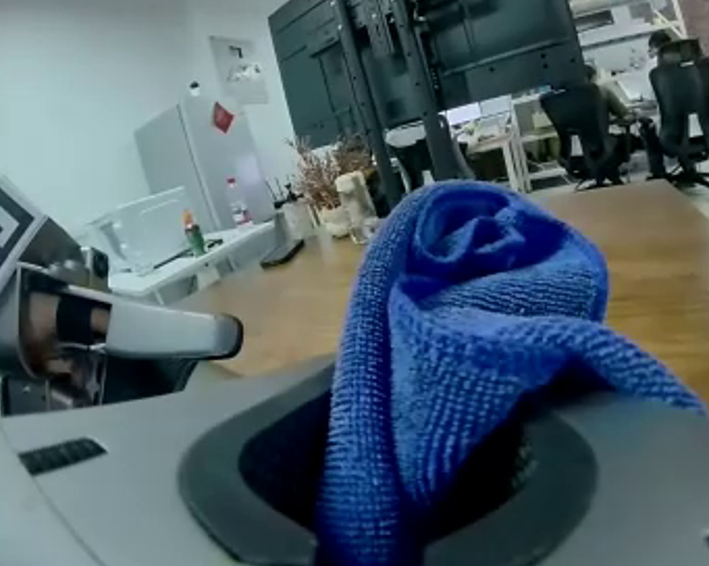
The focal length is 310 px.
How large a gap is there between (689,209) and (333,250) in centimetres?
71.2

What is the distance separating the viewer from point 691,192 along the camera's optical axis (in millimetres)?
1559

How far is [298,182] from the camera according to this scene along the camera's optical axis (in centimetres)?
78.2

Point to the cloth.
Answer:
(458, 346)

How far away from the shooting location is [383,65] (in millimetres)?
872

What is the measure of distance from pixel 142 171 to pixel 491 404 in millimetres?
2347

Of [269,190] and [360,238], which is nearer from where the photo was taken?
[360,238]

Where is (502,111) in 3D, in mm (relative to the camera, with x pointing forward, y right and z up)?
(2451, 1397, 1584)

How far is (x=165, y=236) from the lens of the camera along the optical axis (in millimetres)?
1130

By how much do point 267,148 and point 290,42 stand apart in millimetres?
1461

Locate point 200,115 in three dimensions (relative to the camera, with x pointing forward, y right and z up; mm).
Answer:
(1574, -923, 907)

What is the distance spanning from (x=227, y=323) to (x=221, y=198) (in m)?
1.767

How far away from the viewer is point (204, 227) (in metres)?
1.758

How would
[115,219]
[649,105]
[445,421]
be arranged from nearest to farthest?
[445,421], [115,219], [649,105]

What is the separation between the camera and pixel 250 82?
2.261 m

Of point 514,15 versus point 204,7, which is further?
point 204,7

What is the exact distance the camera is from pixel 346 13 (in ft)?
2.572

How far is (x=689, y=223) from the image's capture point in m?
0.289
